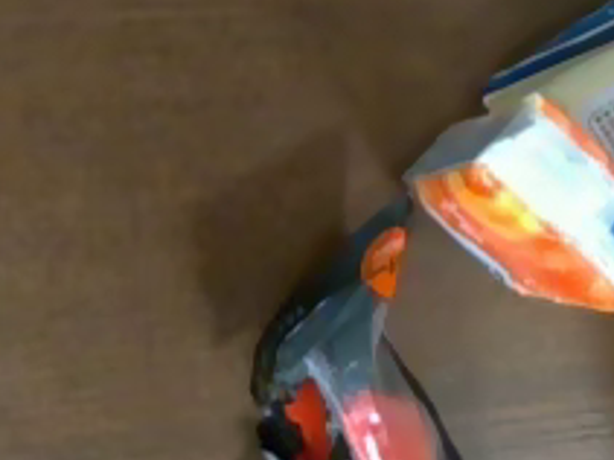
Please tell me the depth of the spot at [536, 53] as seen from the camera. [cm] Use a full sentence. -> The spot at [536, 53] has a depth from the camera of 27.7cm.
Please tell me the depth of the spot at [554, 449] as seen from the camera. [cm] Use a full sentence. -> The spot at [554, 449] has a depth from the camera of 30.3cm.
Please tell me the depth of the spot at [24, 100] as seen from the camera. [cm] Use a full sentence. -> The spot at [24, 100] has a depth from the camera of 28.1cm.
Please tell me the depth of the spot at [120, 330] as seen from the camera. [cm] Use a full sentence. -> The spot at [120, 330] has a depth from the camera of 28.9cm.
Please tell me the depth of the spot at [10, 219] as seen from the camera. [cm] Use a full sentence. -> The spot at [10, 219] has a depth from the camera of 28.4cm.
